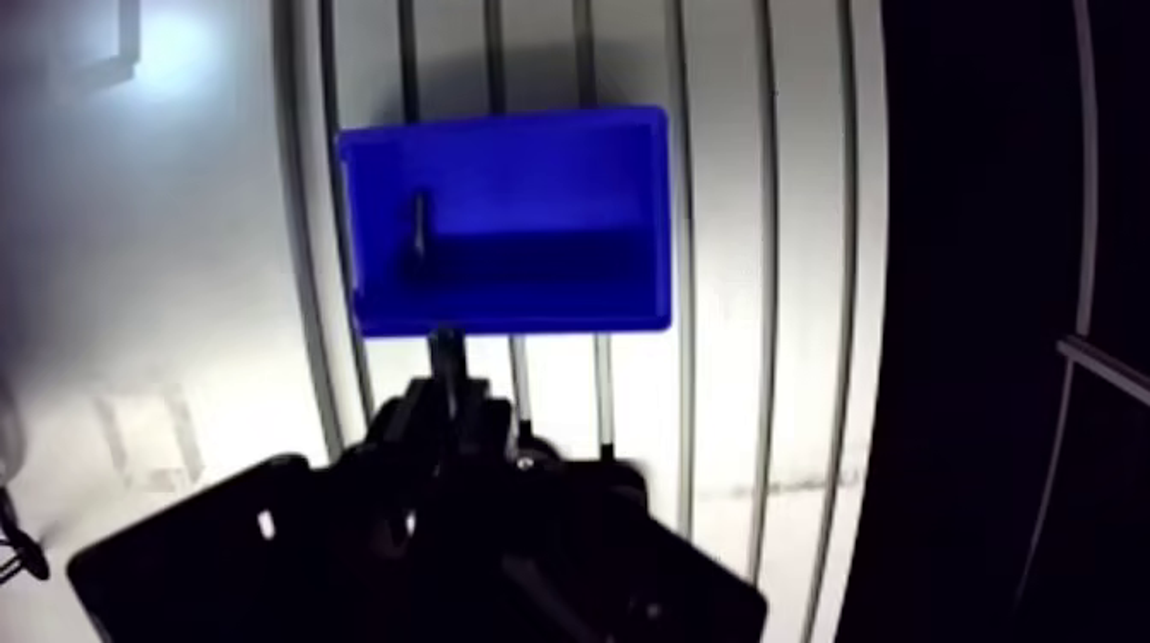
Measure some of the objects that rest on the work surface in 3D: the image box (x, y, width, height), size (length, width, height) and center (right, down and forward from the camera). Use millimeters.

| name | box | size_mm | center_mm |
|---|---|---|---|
| blue plastic bin | [339, 108, 332, 229] | [161, 101, 70] | [-38, -52, 327] |

